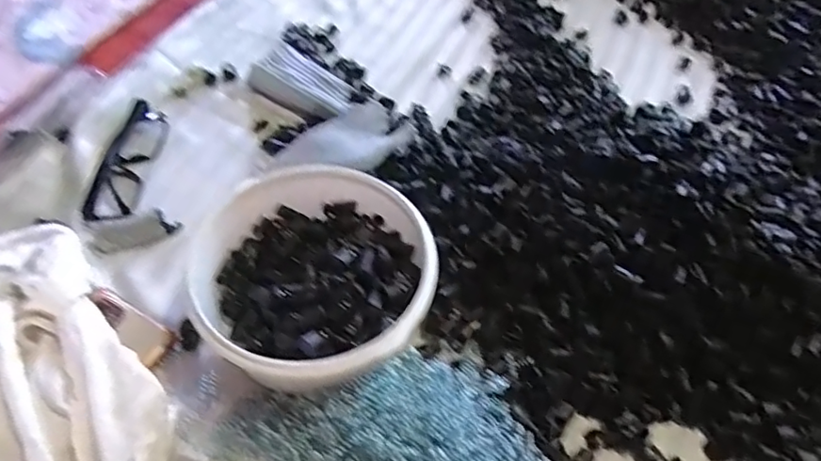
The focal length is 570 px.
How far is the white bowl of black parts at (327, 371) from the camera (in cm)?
41.4
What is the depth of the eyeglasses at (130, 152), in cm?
52.7
